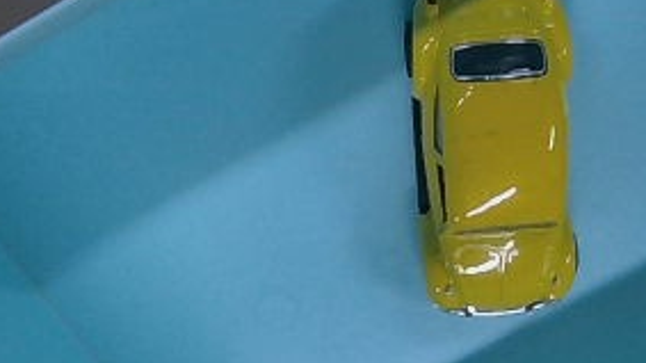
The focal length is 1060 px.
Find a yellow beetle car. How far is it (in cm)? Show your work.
Position in the image: (489, 46)
Edges: (415, 145), (568, 132)
Apparent span = sqrt((568 - 415)**2 + (145 - 132)**2) = 154 px
Physical span ~ 4.4 cm
Distance = focal length * physical span / apparent span = 1060 * 4.4 / 154 = 30.3 cm
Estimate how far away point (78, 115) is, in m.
0.320
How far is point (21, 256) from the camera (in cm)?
33.7
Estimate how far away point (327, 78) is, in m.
0.320
